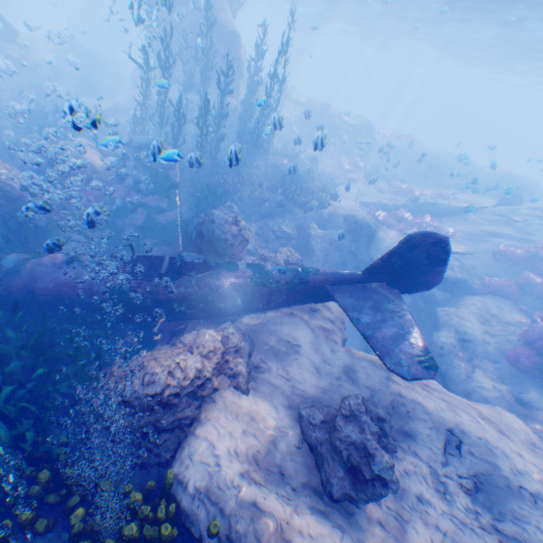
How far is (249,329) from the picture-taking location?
7487 mm

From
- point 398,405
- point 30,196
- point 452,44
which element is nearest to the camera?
point 398,405

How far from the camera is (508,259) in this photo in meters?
15.7

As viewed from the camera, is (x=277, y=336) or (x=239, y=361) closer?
(x=239, y=361)

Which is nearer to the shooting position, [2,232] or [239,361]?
[239,361]

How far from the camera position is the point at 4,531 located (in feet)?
12.0

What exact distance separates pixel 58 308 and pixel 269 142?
14.6 meters

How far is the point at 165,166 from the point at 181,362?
26.0 ft

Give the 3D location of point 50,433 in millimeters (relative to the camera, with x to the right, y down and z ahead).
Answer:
(-3596, 2620, 5042)

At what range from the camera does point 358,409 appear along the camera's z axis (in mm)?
5139

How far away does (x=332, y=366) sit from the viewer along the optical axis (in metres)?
6.89

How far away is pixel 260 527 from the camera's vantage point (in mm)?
4112

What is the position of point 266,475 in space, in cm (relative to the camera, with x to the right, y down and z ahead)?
(-8, 303, 475)

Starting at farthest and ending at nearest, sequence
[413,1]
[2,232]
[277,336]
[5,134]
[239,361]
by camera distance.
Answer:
[413,1]
[5,134]
[2,232]
[277,336]
[239,361]

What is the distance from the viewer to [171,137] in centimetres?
1965

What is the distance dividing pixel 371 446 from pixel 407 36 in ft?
153

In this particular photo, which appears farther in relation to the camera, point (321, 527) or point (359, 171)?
point (359, 171)

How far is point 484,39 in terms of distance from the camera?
97.2 ft

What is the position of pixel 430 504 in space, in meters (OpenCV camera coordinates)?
(2.59, 3.80, 5.29)

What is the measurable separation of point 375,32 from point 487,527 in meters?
49.5

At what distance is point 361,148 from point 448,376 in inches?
746

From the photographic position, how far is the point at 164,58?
12.1 metres

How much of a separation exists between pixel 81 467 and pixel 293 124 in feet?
89.8
